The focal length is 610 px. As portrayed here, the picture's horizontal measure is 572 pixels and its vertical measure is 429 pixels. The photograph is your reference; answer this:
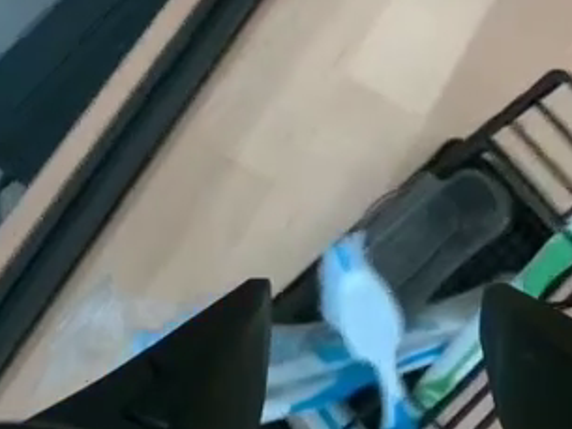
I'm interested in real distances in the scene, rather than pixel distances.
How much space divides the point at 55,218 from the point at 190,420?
0.742 feet

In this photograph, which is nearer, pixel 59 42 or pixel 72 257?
pixel 72 257

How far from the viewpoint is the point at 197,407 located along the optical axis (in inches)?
2.56

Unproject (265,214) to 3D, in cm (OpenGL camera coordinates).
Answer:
(-0.9, 0.0, -28.3)

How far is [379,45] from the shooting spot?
0.302 m

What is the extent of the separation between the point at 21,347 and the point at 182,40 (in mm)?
153

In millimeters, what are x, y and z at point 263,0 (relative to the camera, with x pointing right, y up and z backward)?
(-11, 107, -300)

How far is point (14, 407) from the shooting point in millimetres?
260

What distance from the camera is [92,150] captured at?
0.275 metres

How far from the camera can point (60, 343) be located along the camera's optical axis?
10.46 inches

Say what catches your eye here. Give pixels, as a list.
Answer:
- blue brush heads [359, 308]

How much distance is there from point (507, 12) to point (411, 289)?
0.182 metres

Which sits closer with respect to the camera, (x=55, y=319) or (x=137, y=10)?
(x=55, y=319)

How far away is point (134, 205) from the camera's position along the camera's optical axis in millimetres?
278

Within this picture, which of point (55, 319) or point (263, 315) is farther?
point (55, 319)

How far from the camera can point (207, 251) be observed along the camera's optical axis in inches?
10.93

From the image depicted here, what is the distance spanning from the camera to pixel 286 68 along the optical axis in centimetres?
29.6

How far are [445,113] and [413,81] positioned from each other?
2.3cm
